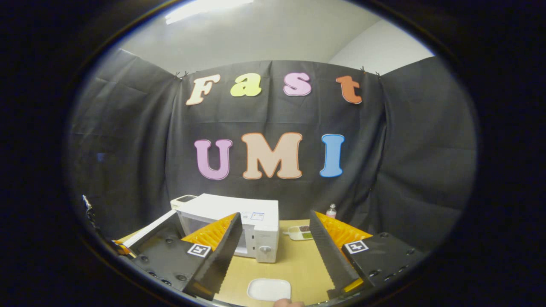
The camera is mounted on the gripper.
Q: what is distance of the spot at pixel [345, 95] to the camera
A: The spot at pixel [345, 95] sits about 803 mm away.
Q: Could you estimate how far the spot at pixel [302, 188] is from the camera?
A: Estimated at 861 mm.
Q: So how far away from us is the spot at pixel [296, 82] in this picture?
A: It's about 834 mm away.
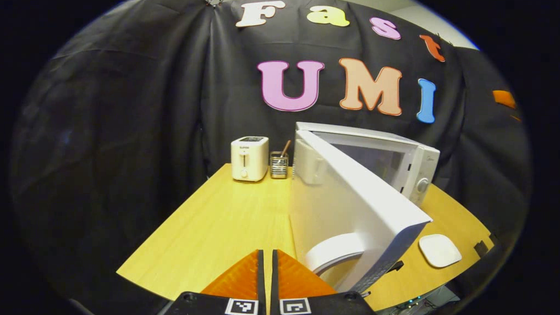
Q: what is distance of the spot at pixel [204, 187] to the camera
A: The spot at pixel [204, 187] sits about 580 mm away.
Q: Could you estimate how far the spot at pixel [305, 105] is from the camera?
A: Estimated at 808 mm.
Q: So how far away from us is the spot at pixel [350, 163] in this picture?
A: It's about 176 mm away.
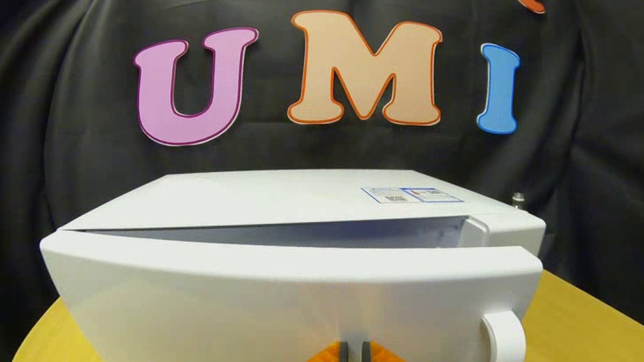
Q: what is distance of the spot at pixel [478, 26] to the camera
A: The spot at pixel [478, 26] sits about 595 mm away.
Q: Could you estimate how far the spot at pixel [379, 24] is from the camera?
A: Estimated at 575 mm.
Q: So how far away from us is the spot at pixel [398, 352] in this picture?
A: It's about 122 mm away.
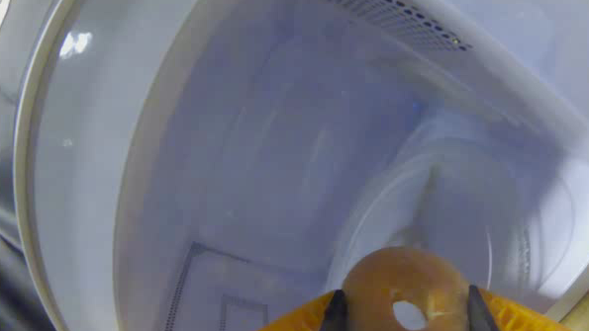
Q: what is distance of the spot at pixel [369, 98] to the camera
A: The spot at pixel [369, 98] sits about 287 mm away.
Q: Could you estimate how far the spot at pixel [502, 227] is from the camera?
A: Estimated at 150 mm.
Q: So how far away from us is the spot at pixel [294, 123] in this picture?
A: It's about 294 mm away.
